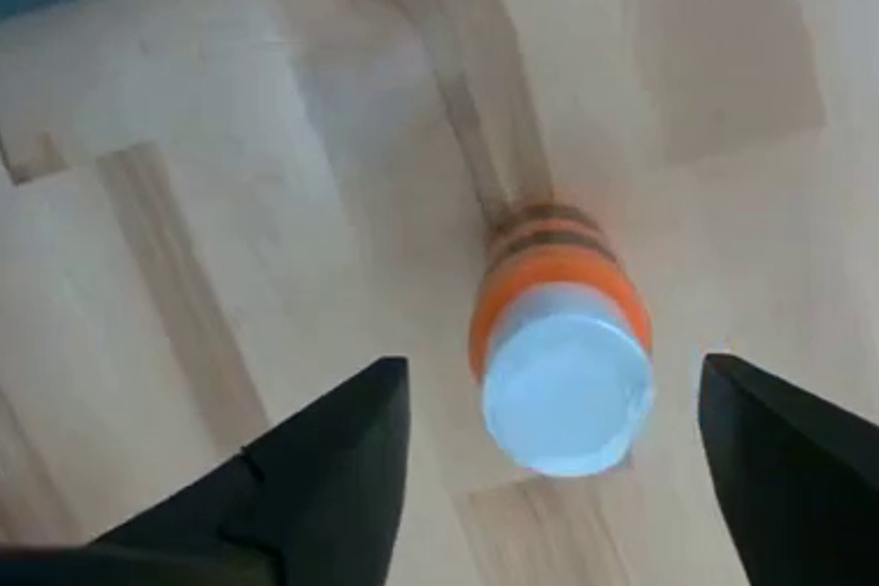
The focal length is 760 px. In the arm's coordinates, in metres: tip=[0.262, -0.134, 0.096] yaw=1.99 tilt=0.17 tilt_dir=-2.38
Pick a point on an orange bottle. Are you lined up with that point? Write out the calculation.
Orange bottle: at (559, 340)
Going straight down, the gripper lands at: (571, 379)
Gap right in the picture ~ -0.002 m
Gap up in the picture ~ 0.006 m
Picture right, in the arm's axes = (cos(yaw), sin(yaw)) = (cos(1.99), sin(1.99)) = (-0.407, 0.913)
Picture up, in the arm's axes = (-sin(yaw), cos(yaw)) = (-0.913, -0.407)
Move = gap right * picture right + gap up * picture up = -0.002 * (-0.407, 0.913) + 0.006 * (-0.913, -0.407) = (-0.005, -0.004) m
New position = tip + move = (0.262, -0.134) + (-0.005, -0.004) = (0.257, -0.138) m
Distance to move = sqrt((-0.005)**2 + (-0.004)**2) = 0.006 m
Lined up (within 0.02 m)? 0.006 < 0.02, so yes
